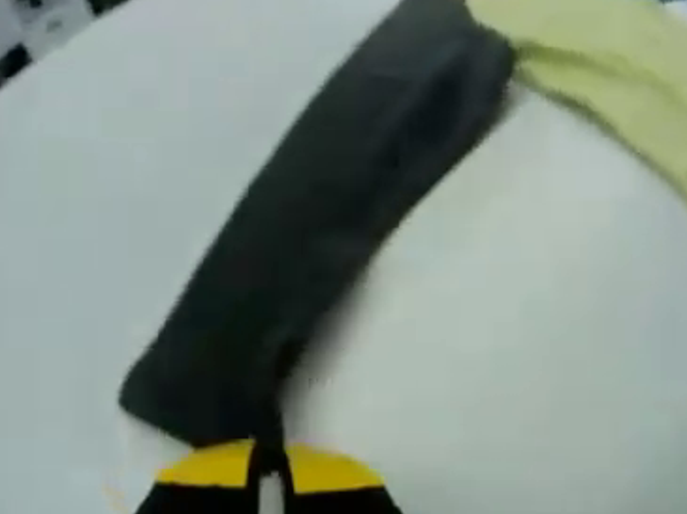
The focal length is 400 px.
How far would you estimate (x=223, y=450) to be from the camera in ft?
0.330

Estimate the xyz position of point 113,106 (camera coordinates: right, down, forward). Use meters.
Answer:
(-0.217, -0.153, 0.326)

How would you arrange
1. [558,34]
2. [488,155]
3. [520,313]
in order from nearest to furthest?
[520,313] → [488,155] → [558,34]

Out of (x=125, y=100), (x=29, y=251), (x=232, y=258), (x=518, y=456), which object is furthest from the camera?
(x=125, y=100)

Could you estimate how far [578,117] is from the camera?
0.686 ft

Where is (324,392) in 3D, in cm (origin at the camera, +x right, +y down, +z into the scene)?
(-0.6, 5.0, 14.4)

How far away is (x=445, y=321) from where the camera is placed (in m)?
0.154

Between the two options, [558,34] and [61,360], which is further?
[558,34]

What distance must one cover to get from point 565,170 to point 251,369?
18.5 cm

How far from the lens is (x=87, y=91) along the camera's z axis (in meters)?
0.378

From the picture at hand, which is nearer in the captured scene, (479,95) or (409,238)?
(409,238)

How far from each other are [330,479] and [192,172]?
202mm

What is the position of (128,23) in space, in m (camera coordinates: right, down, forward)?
(-0.348, -0.417, 0.537)

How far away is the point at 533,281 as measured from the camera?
0.157 meters

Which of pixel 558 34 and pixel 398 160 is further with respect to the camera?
pixel 558 34

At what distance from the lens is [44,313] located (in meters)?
0.186

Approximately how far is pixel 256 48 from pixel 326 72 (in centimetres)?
10.0

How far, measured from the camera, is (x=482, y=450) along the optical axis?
0.403 feet

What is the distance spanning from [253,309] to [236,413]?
43 mm

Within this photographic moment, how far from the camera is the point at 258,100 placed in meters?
0.270

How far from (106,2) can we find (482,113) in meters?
3.099

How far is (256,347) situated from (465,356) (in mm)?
80

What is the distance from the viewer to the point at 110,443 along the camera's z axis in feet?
0.453
